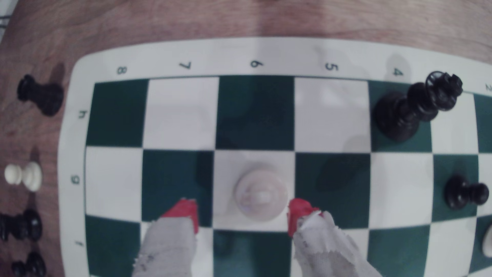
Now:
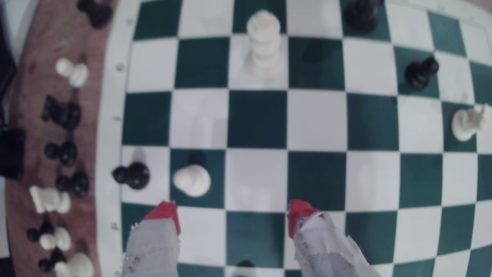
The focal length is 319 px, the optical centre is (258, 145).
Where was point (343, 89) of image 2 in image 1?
[366, 228]
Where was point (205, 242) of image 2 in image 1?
out of view
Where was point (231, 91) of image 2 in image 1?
[216, 234]
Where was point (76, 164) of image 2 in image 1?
out of view
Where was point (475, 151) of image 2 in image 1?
out of view
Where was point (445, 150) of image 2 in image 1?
[469, 274]
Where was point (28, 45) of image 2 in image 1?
out of view
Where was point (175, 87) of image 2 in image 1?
[143, 220]
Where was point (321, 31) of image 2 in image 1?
[344, 142]
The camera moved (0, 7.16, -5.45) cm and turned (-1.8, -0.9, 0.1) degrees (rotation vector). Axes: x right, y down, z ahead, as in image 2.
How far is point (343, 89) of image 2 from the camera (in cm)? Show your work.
Same point in image 1: (366, 228)
Lens distortion: too large to triangulate
Depth ≈ 19.5 cm
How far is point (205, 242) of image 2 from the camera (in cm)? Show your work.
Same point in image 1: out of view, so can't triangulate
Depth ≈ 19.0 cm
